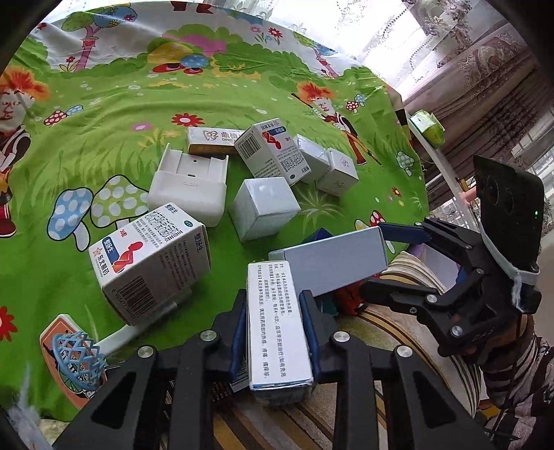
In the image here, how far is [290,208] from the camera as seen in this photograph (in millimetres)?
163

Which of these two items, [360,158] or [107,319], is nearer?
[107,319]

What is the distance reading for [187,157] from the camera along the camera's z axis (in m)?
0.191

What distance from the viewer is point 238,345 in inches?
2.95

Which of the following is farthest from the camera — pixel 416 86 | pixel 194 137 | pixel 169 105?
pixel 416 86

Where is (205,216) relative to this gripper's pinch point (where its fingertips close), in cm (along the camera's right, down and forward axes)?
(-5.1, -5.2, 2.5)

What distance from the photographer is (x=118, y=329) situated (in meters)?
0.106

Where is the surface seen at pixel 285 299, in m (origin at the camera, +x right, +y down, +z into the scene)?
(0.005, 0.027, 0.094)

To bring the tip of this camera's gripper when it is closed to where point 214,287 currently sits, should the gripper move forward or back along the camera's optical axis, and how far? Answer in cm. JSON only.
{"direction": "forward", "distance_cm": 2.4}

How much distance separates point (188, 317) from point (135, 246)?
6.6cm

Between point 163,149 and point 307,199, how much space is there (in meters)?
0.170

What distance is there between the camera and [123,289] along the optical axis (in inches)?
3.38

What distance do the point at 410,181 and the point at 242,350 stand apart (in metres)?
0.510

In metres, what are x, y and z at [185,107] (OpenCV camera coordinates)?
(-0.116, -0.174, 0.225)

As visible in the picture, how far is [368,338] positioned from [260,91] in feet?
1.343

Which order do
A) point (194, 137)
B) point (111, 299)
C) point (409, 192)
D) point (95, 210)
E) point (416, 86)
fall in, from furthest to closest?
point (416, 86) > point (409, 192) > point (194, 137) > point (95, 210) > point (111, 299)

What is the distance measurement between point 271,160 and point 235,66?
320 millimetres

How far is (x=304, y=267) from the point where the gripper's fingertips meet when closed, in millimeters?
26

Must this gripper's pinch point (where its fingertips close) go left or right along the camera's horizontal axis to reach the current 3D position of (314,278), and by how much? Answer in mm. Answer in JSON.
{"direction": "right", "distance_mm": 27}

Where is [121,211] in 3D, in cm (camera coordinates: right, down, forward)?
(-12.3, -2.3, 14.0)

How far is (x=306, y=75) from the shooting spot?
0.411 metres

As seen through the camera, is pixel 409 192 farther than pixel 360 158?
Yes

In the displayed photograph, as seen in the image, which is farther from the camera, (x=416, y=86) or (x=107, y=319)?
(x=416, y=86)

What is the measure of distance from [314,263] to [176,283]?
8.7cm

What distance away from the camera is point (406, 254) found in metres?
0.285

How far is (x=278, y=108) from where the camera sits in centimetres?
32.2

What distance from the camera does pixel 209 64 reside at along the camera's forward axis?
0.294 m
